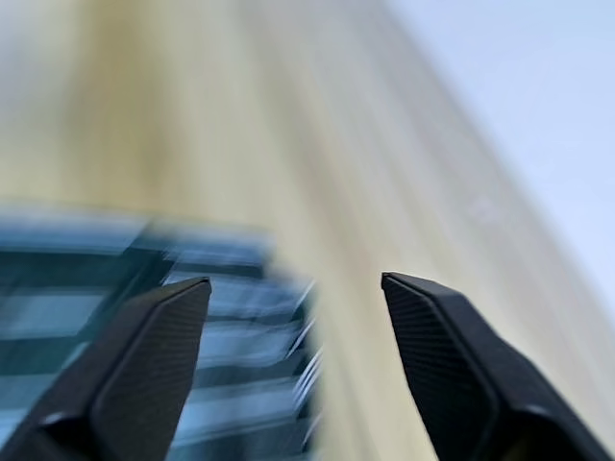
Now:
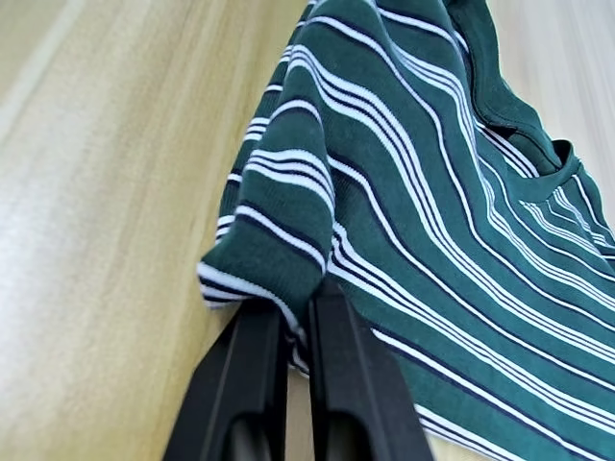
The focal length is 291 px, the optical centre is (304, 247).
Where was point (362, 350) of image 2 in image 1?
on the gripper
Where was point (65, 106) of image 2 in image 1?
out of view
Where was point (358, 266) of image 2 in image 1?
out of view
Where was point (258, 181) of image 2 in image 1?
moved
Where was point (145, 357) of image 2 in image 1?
out of view
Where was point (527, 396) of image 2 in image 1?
out of view
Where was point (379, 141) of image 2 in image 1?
out of view
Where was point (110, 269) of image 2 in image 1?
out of view
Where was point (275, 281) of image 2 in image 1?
moved
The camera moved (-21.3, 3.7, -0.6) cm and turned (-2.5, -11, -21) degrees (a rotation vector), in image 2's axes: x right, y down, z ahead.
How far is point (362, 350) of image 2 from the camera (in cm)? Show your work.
Same point in image 1: it moves with the camera, so can't triangulate
Estimated depth ≈ 6.3 cm
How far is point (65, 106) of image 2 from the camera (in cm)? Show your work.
Same point in image 1: out of view, so can't triangulate
Estimated depth ≈ 8.2 cm
